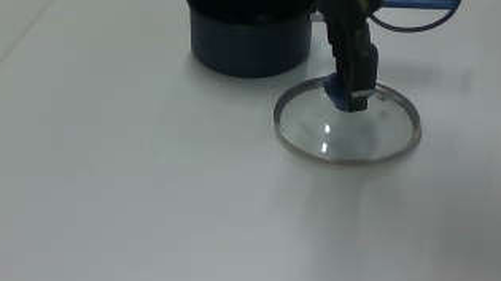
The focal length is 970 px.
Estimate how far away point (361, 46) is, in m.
1.018
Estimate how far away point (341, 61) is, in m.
1.057
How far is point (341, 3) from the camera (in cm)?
101.2
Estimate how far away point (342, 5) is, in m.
1.013
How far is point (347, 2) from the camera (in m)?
1.009
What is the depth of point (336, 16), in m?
1.024
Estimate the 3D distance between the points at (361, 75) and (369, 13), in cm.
6.6
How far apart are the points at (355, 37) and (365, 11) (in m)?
0.029
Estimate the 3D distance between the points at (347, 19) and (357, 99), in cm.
10.2
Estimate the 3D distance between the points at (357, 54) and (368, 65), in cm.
2.1
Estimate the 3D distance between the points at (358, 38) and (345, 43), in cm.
2.1
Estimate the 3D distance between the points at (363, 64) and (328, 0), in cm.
7.6
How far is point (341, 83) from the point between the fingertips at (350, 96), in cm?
2.7
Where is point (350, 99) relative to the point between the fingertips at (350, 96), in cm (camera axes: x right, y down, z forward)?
-0.9, 0.4, -3.8
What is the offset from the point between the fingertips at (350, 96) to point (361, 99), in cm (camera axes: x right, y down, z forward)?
0.2, 0.4, -4.6
